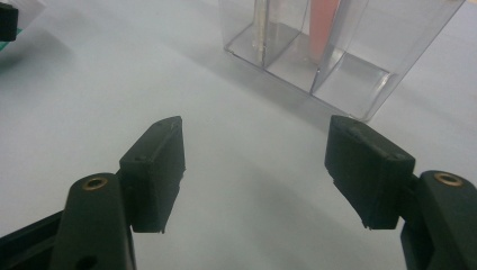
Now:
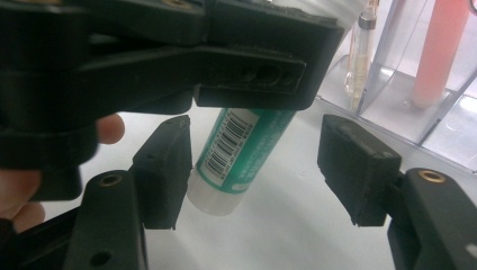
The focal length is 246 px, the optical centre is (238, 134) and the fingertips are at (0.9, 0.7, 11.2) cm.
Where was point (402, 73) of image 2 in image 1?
[305, 35]
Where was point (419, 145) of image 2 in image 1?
[311, 95]
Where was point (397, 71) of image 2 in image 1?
[302, 33]
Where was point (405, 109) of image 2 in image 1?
[304, 65]
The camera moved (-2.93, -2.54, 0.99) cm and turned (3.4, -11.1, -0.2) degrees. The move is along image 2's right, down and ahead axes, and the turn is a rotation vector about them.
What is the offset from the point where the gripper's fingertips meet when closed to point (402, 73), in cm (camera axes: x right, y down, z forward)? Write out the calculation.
Match in image 1: (305, 35)
Lens distortion: small
With the camera's turn undone = (305, 35) rotated by (-3.4, 11.1, 0.2) degrees = (358, 45)
Disparity in x = 358 - 402 = -44 px
Pixels from centre = 358 - 238 = 120 px
Depth = (focal length * move right - pixels from centre * move ahead) / disparity = (246 * (-2.93) - 120 * 0.99) / (-44) = (-720.78 - 118.8) / (-44) = -839.58 / (-44) = 19.1 cm
Right of the camera ≈ 12.9 cm
Down from the camera ≈ -4.8 cm
From the fingertips = (right, down, depth) - fingertips = (12.9, -4.8, 19.1) - (0.9, 0.7, 11.2) = (12.0, -5.5, 7.9) cm
Between the fingers? no
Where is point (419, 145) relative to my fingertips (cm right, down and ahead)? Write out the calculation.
Match in image 1: (311, 95)
Lens distortion: small
With the camera's turn undone = (311, 95) rotated by (-3.4, 11.1, 0.2) degrees = (366, 108)
Disparity in x = 366 - 419 = -53 px
Pixels from centre = 366 - 238 = 128 px
Depth = (focal length * move right - pixels from centre * move ahead) / disparity = (246 * (-2.93) - 128 * 0.99) / (-53) = (-720.78 - 126.72) / (-53) = -847.5 / (-53) = 16.0 cm
Right of the camera = (x - centre x) * depth / focal length = (419 - 238) * 16.0 / 246 = 11.8 cm
Down from the camera = (y - centre y) * depth / focal length = (145 - 134) * 16.0 / 246 = 0.7 cm
From the fingertips = (right, down, depth) - fingertips = (11.8, 0.7, 16.0) - (0.9, 0.7, 11.2) = (10.9, 0.0, 4.8) cm
Between the fingers? no
